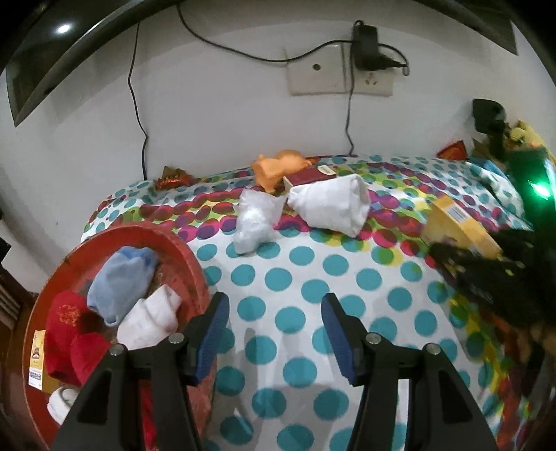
**Question:** The spot at (147, 144) from the spot at (399, 321), distance? Give it in centimeters. Roughly is fine. Format: JSON
**Answer:** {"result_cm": 44}

**Question:** Tell me which of the spot at (187, 76) and the spot at (378, 353) sits nearer to the lens. Format: JSON
**Answer:** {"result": "spot at (378, 353)"}

**Question:** What's the z-distance of the spot at (142, 323) from the camera? Give it in centimeters. Roughly is fine. Format: JSON
**Answer:** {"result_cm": 14}

**Question:** Tell me the distance between the camera and the spot at (295, 410). Give it in centimeters. Roughly is fine. Format: JSON
**Answer:** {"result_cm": 11}

